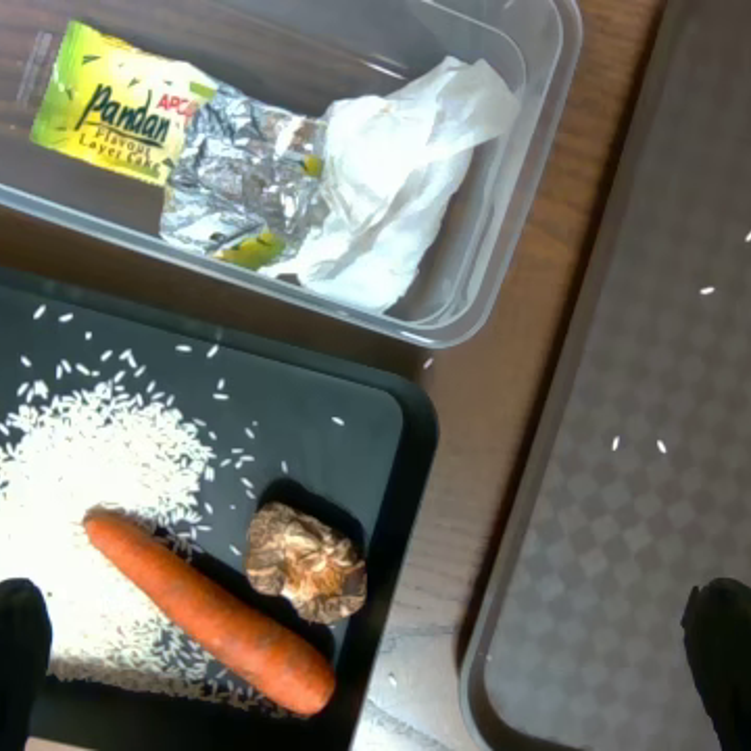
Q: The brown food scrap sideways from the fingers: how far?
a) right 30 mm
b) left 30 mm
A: b
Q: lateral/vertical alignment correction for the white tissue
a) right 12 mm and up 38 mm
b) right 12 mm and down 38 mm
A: a
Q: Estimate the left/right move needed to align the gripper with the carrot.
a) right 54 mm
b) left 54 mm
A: b
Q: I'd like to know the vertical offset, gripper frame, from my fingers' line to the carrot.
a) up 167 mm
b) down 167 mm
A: b
